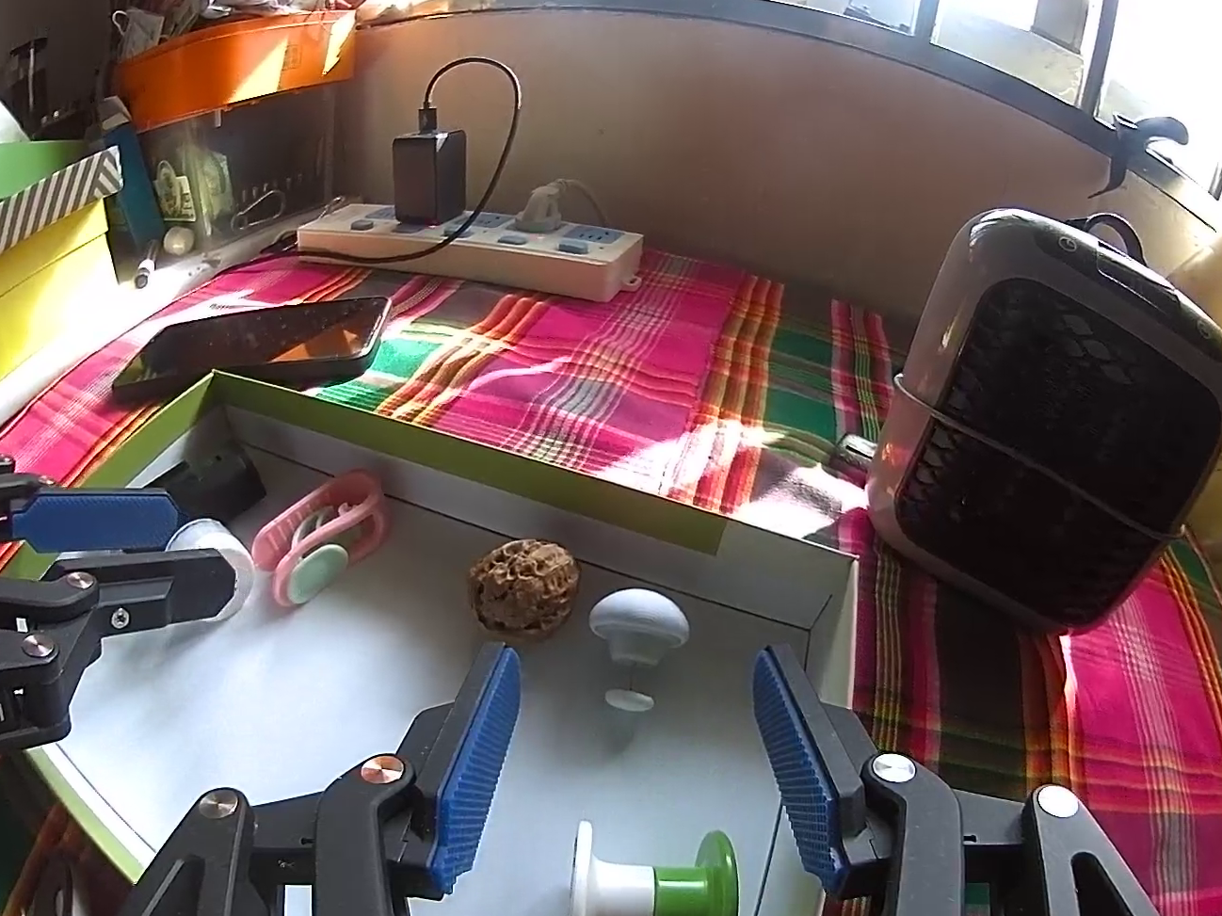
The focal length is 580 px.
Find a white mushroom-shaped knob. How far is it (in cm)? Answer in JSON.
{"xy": [638, 624], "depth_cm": 14.1}
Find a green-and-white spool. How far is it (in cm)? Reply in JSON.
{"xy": [651, 902], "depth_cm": 9.1}
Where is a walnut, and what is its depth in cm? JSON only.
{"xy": [525, 584], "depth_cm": 13.9}
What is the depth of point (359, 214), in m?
0.370
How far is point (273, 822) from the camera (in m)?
0.064
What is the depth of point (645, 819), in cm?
12.5
